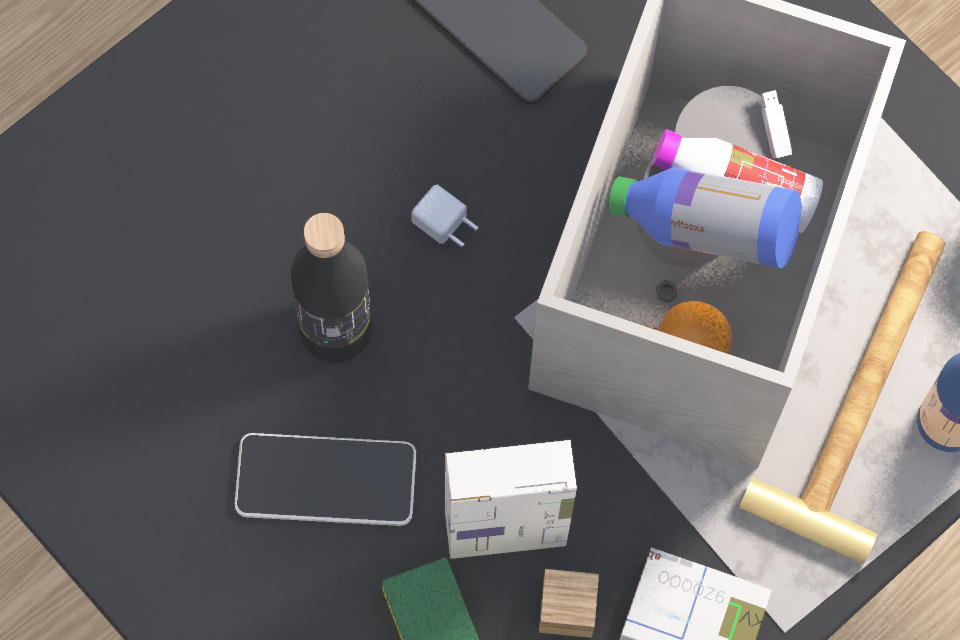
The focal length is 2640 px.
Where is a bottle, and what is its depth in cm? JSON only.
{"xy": [713, 214], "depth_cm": 201.6}
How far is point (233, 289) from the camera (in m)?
2.210
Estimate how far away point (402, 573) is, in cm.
210.7
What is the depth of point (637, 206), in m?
2.051
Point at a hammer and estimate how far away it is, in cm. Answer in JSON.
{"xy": [851, 421], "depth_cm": 215.1}
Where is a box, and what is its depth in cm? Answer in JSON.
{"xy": [509, 498], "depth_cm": 197.6}
